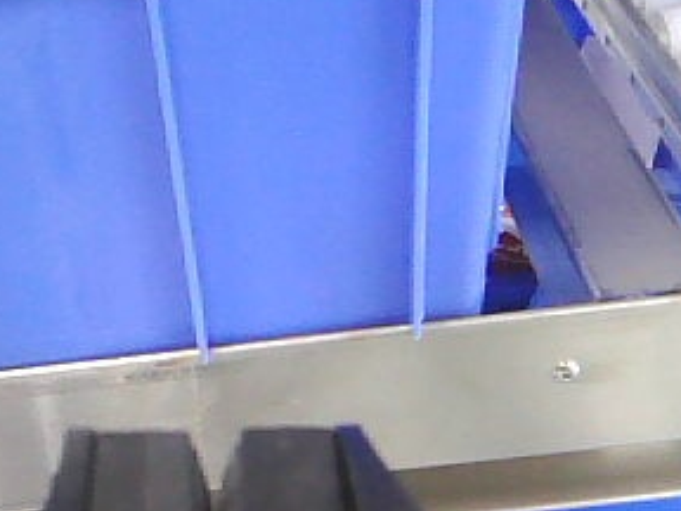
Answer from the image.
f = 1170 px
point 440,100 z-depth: 317 mm
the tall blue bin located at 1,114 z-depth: 298 mm
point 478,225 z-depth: 350 mm
